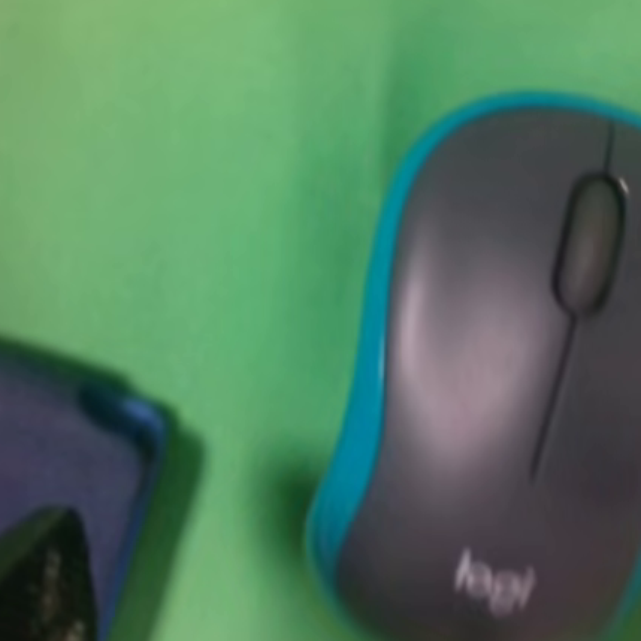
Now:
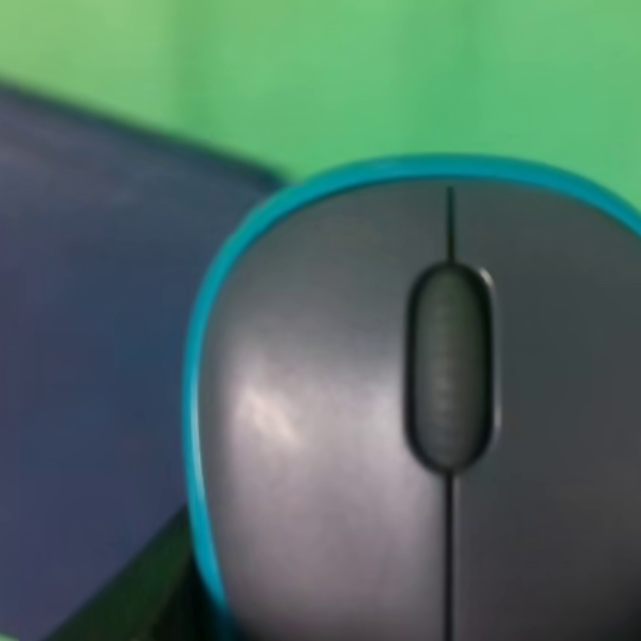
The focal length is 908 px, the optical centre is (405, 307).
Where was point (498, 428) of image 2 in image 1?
moved
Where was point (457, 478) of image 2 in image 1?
moved
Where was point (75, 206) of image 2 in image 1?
out of view
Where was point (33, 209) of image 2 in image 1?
out of view
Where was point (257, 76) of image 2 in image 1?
[82, 228]
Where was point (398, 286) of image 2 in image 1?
moved
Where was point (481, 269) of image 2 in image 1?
moved
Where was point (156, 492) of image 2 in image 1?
out of view
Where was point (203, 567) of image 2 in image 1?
moved
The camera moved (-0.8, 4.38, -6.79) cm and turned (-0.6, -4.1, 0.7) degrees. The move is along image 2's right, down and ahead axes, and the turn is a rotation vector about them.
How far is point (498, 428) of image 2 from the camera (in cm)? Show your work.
Match in image 1: it moved, so can't triangulate
Estimated depth ≈ 9.8 cm
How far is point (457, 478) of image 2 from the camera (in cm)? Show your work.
Match in image 1: it moved, so can't triangulate
Estimated depth ≈ 9.8 cm
